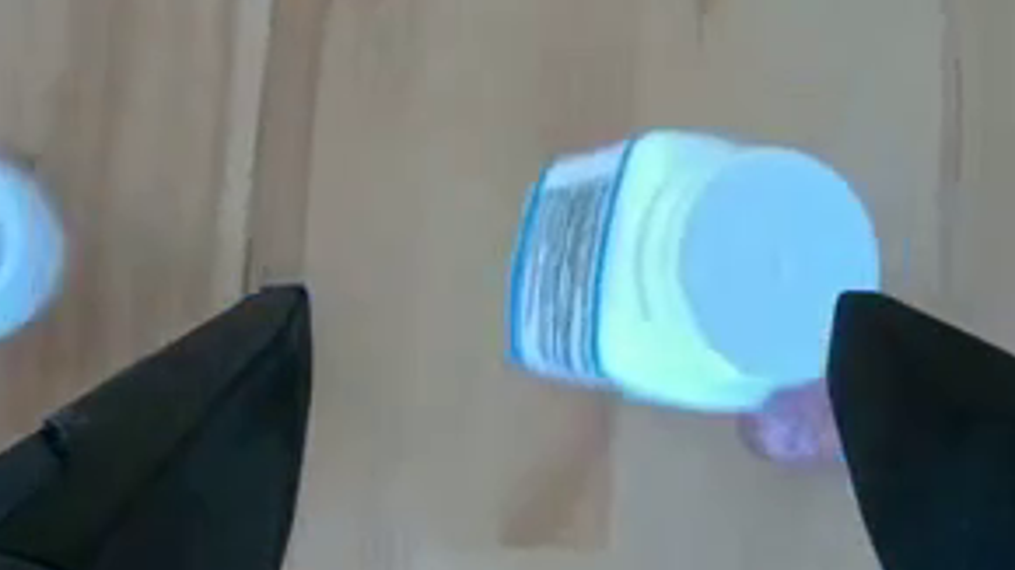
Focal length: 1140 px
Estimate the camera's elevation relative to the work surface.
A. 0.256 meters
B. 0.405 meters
A
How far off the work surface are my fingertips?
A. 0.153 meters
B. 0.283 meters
A
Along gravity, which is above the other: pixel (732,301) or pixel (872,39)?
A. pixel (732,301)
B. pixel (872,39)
A
